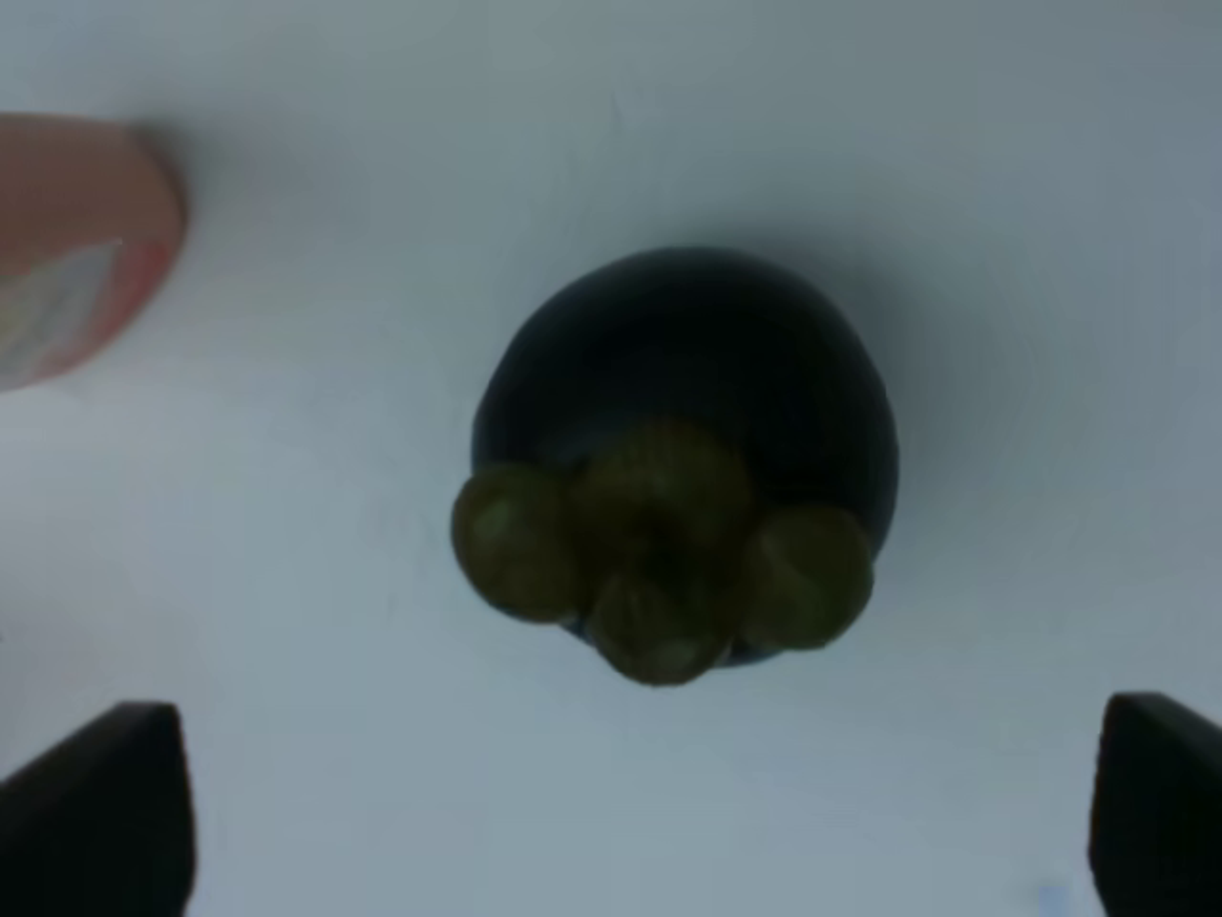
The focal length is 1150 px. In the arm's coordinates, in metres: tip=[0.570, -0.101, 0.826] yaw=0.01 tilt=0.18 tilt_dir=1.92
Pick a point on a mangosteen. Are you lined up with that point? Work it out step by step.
Mangosteen: pixel (680, 461)
Spot straight below the gripper: (658, 655)
Gap right in the image: about 0.002 m
Gap up in the image: about 0.025 m
Image right, in the arm's axes = (cos(yaw), sin(yaw)) = (cos(0.01), sin(0.01)) = (1.000, 0.010)
Image up, in the arm's axes = (-sin(yaw), cos(yaw)) = (-0.010, 1.000)
Move = gap right * image right + gap up * image up = 0.002 * (1.000, 0.010) + 0.025 * (-0.010, 1.000) = (0.002, 0.025) m
New position = tip + move = (0.570, -0.101) + (0.002, 0.025) = (0.572, -0.076) m
Length of the move = sqrt(0.002^2 + 0.025^2) = 0.025 m
Lined up (within 0.02 m)? 0.025 >= 0.02, so no
